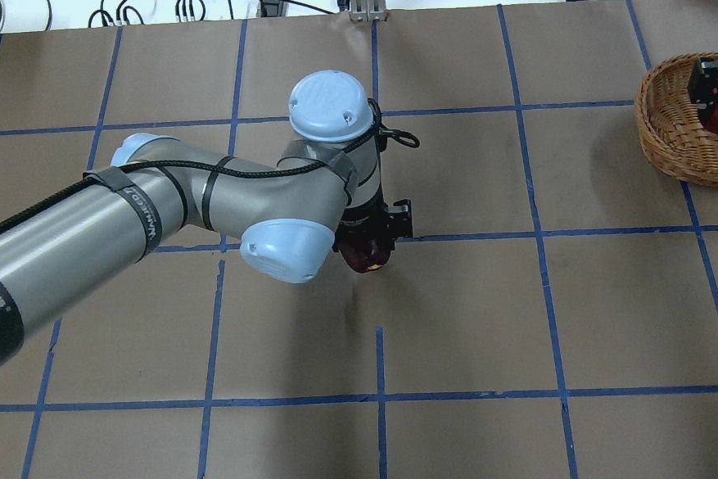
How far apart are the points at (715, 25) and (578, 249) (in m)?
0.529
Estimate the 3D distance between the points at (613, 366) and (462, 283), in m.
0.233
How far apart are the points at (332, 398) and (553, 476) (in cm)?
30.5
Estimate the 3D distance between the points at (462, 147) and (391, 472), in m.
0.516
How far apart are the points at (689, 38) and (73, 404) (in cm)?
116.4
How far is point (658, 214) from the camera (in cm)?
87.3
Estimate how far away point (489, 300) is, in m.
0.835
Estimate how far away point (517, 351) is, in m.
0.800
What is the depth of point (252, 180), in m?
0.516
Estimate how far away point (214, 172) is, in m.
0.520
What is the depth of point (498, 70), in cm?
100.2
